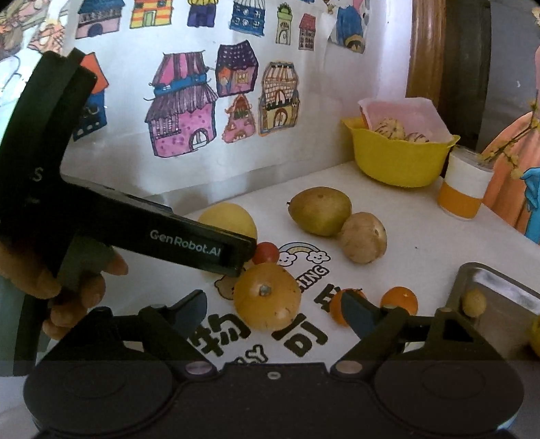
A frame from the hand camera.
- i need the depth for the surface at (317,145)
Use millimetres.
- I'd estimate 431 mm.
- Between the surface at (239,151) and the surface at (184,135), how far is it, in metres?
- About 0.077 m.
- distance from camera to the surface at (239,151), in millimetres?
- The camera is 310 mm from the surface at (239,151).
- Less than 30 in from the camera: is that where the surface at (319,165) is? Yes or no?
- yes
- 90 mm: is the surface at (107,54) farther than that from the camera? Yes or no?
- yes
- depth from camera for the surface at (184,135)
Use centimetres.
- It's roughly 25.5 cm from the lens.
